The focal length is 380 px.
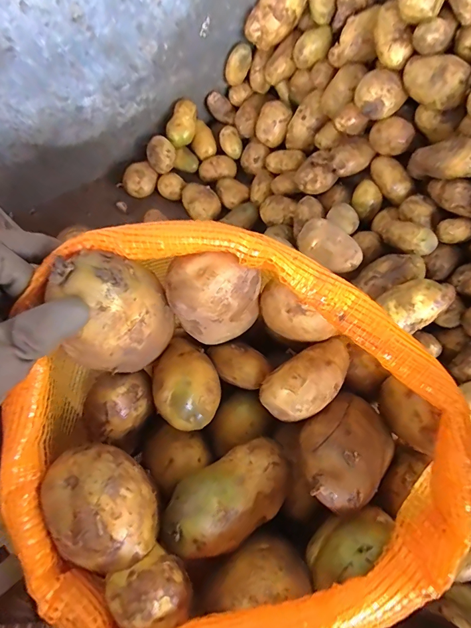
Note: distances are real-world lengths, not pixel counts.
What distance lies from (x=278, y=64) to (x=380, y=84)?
9.81 inches

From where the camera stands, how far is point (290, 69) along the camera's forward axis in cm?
77.4

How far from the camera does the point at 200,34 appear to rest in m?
0.73

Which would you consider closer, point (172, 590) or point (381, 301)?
point (172, 590)

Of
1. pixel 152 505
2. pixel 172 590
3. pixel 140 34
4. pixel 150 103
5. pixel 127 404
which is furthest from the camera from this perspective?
pixel 150 103

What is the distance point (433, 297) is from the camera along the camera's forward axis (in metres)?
0.54

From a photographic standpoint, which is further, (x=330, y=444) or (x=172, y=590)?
(x=330, y=444)

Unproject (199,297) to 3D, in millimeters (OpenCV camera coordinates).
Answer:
(-26, -12, 267)

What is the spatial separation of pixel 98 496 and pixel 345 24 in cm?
83.8

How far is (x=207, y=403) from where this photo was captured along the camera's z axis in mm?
307

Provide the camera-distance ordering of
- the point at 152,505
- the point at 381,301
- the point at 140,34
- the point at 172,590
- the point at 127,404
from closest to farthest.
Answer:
the point at 172,590 < the point at 152,505 < the point at 127,404 < the point at 381,301 < the point at 140,34

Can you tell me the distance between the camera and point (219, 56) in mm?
791

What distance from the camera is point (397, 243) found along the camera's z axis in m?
0.63

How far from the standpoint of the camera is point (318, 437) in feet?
0.93

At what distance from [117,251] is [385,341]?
0.19 m

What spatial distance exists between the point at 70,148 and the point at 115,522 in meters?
0.77

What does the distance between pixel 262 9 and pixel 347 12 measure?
16.2 centimetres

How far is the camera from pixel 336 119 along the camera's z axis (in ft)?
2.26

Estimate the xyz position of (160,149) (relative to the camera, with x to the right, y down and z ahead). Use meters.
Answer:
(-0.160, -0.349, 0.798)

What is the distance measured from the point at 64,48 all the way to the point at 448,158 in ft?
2.15

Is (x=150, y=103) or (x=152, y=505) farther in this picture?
(x=150, y=103)

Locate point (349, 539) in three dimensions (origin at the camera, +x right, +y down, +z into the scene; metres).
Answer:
(0.078, 0.154, 0.256)

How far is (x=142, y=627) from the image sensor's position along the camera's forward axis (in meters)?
0.21
